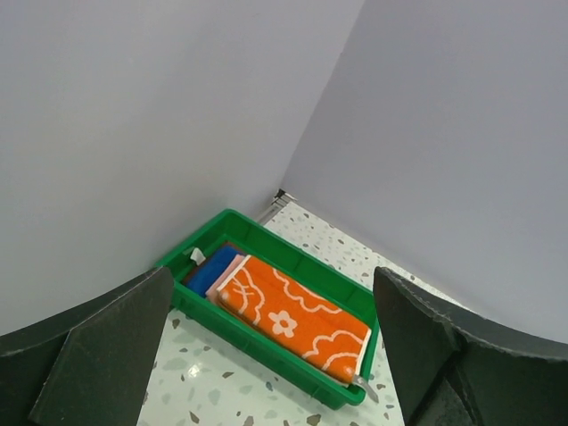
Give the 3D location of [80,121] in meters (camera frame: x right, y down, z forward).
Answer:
(-0.175, -0.078, 0.300)

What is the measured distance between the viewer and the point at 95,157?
0.337 meters

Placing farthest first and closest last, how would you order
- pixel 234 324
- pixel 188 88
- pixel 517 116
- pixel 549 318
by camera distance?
pixel 549 318 → pixel 517 116 → pixel 234 324 → pixel 188 88

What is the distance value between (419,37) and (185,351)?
0.752m

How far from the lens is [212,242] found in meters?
0.702

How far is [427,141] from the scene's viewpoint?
2.625ft

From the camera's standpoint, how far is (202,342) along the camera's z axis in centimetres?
53.3

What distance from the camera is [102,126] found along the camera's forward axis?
32.4cm

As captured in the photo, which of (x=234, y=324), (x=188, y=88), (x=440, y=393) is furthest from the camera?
(x=234, y=324)

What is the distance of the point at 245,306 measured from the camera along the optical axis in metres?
0.525

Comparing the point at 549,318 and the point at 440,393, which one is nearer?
the point at 440,393

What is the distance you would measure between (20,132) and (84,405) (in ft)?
0.829

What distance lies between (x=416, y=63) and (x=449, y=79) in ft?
0.254

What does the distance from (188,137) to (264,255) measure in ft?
1.116

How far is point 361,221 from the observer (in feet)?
3.109

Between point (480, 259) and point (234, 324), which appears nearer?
point (234, 324)

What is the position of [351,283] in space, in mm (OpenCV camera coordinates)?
(135, 140, 686)

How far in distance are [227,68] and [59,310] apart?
1.188ft

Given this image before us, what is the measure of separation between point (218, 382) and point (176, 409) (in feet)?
0.214

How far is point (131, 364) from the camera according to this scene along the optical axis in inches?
4.30

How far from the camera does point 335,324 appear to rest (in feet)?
1.864

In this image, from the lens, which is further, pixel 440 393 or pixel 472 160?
pixel 472 160

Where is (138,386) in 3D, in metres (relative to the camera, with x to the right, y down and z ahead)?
(-0.048, 0.058, 0.115)
